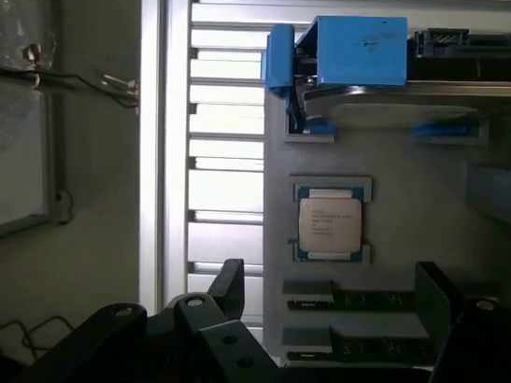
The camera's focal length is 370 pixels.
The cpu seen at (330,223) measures 4.3 centimeters across.
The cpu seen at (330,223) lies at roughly 25.1 centimeters from the camera.
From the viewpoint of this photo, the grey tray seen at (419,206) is 26.1 centimeters away.
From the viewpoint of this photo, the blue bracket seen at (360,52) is 10.6 centimeters away.
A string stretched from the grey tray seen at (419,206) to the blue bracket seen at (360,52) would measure 18.1 centimeters.
